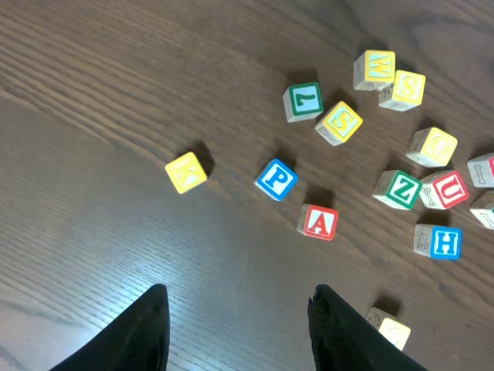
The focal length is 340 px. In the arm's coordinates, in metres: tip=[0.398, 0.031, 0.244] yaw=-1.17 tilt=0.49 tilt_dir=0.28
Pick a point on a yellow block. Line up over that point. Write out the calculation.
Yellow block: pixel (185, 170)
Going straight down, the gripper lands at: (219, 226)
Gap right in the picture: about -0.034 m
Gap up in the picture: about 0.056 m
Picture right, in the arm's axes = (cos(yaw), sin(yaw)) = (cos(-1.17), sin(-1.17)) = (0.390, -0.921)
Picture up, in the arm's axes = (-sin(yaw), cos(yaw)) = (0.921, 0.390)
Move = gap right * picture right + gap up * picture up = -0.034 * (0.390, -0.921) + 0.056 * (0.921, 0.390) = (0.038, 0.053) m
New position = tip + move = (0.398, 0.031) + (0.038, 0.053) = (0.436, 0.084) m
Distance to move = sqrt(0.038^2 + 0.053^2) = 0.065 m
Lined up to begin with (within 0.02 m)? 0.065 >= 0.02, so no
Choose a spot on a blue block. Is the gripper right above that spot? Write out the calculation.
Blue block: pixel (446, 236)
Going straight down, the gripper lands at: (219, 226)
Gap right in the picture: about 0.220 m
Gap up in the picture: about -0.005 m
Picture right, in the arm's axes = (cos(yaw), sin(yaw)) = (cos(-1.17), sin(-1.17)) = (0.390, -0.921)
Picture up, in the arm's axes = (-sin(yaw), cos(yaw)) = (0.921, 0.390)
Move = gap right * picture right + gap up * picture up = 0.220 * (0.390, -0.921) + (-0.005) * (0.921, 0.390) = (0.081, -0.205) m
New position = tip + move = (0.398, 0.031) + (0.081, -0.205) = (0.479, -0.174) m
Distance to move = sqrt(0.081^2 + (-0.205)^2) = 0.220 m
Lined up (within 0.02 m)? 0.220 >= 0.02, so no
